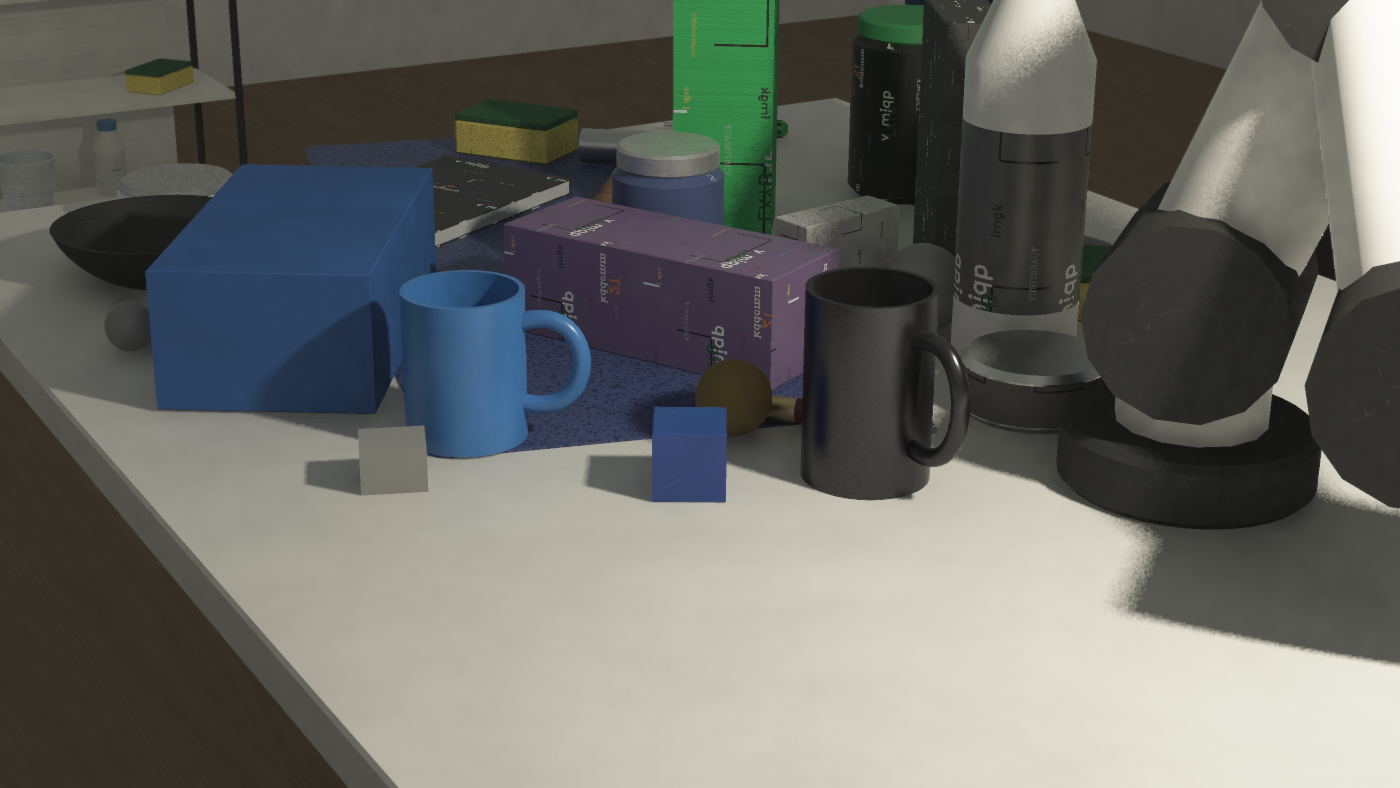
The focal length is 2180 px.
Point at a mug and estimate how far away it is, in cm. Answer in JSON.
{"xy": [875, 384], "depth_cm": 111.4}
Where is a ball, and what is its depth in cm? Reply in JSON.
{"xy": [736, 394], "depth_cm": 118.9}
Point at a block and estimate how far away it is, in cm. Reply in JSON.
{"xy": [393, 460], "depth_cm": 113.4}
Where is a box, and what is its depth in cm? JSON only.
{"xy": [290, 290], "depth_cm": 121.5}
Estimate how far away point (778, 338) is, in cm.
127.3
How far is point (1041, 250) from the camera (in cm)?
127.8
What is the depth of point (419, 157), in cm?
176.2
